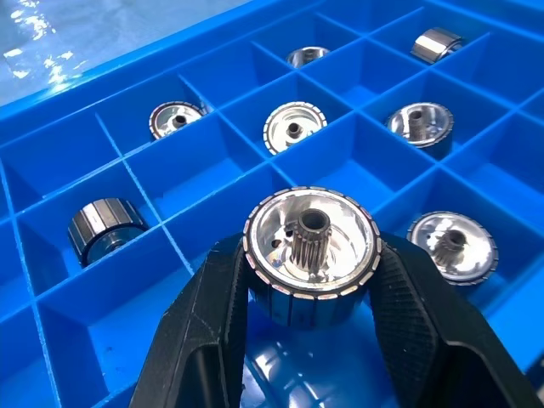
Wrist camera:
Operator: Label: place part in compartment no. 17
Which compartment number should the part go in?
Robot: Compartment 17
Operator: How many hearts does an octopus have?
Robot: Three
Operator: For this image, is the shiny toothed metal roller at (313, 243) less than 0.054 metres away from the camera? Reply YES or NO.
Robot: NO
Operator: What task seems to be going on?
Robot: Picking or placing parts in a divided tray
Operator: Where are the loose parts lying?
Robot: The metal parts are in the compartments of a blue tray.
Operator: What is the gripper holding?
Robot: A round, shiny metal part
